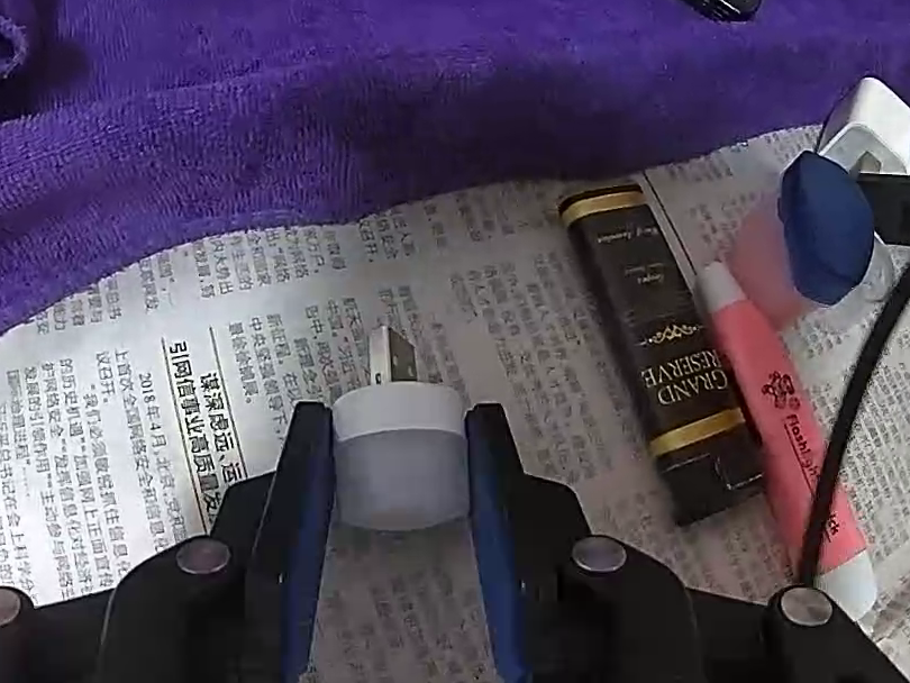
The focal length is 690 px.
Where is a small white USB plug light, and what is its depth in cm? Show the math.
Location: (398, 452)
Opposite edges: (334, 429), (463, 429)
Span in pixels = 463 - 334 = 129 px
True span ~ 2.1 cm
Depth = focal length * true span / span in pixels = 690 * 2.1 / 129 = 11.2 cm
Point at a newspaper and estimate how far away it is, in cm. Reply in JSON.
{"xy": [14, 424], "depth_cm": 11.8}
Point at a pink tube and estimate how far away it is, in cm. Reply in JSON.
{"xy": [789, 435], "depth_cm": 12.6}
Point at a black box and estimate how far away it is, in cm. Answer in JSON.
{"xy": [660, 339], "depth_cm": 13.7}
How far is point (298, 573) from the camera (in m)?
0.08
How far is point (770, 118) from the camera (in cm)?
17.7
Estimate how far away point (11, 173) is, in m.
0.11
